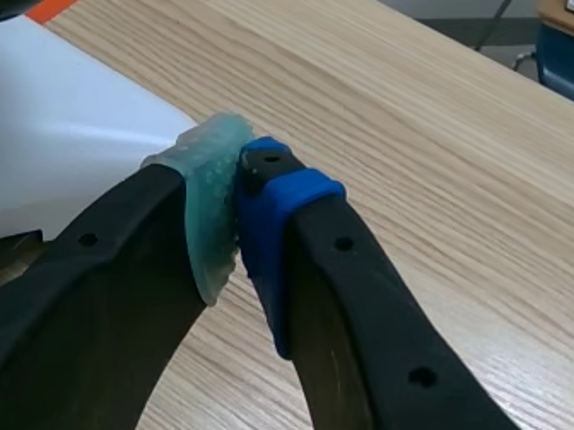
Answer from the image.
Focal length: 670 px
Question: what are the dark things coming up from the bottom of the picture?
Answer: those are the black fingers of a gripper.

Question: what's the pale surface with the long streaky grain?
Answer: it's a tabletop with a light wood finish.

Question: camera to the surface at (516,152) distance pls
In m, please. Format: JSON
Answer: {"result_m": 0.335}

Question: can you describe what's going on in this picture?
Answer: a black gripper with one teal fingertip and one blue fingertip is held closed above a light wood-grain table. a smooth white object with something orange beside it is at the upper left. part of a room with something dark blue shows at the top right.

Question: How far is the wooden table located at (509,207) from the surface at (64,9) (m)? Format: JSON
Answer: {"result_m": 0.246}

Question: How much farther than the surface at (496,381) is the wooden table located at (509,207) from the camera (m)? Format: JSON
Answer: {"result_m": 0.049}

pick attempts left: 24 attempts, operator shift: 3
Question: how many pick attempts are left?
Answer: there are 24 attempts left.

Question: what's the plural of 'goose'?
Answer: the plural of 'goose' is 'geese'.

